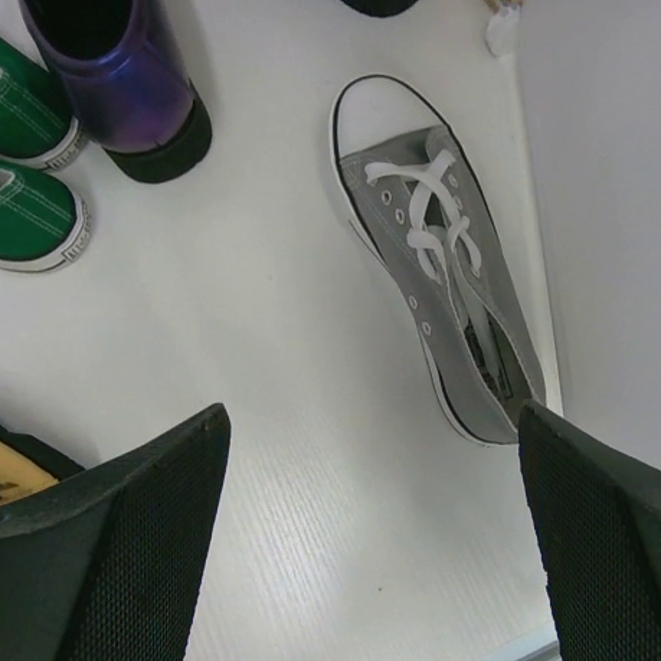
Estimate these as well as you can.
Suppose someone mistakenly exchanged the positions of the purple shoe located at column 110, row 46 and the grey sneaker. Would the grey sneaker end up on the right or left of the purple shoe from this camera's view?
(A) left (B) right
-> A
If the picture were rotated 90 degrees to the right, would the purple shoe sit below or above the grey sneaker?
(A) below (B) above
-> B
